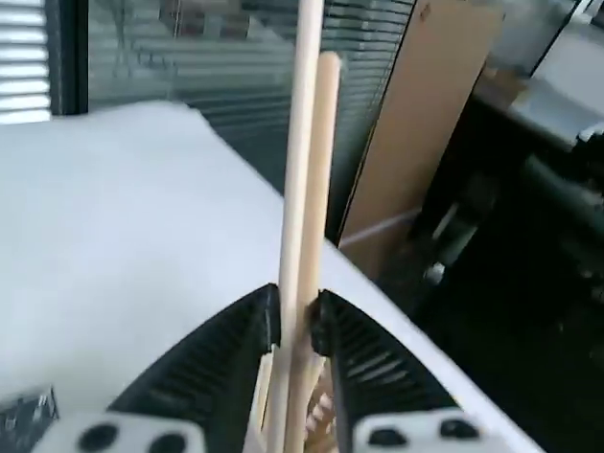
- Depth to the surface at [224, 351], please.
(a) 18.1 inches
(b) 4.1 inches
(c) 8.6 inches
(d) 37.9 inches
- b
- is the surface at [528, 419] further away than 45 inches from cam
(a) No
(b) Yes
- a
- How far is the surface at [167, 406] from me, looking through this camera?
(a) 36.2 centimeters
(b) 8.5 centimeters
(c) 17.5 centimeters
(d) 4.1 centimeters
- b
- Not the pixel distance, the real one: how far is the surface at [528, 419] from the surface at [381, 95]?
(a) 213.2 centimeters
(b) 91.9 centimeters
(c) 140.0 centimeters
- b
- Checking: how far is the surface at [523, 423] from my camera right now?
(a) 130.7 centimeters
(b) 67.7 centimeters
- b
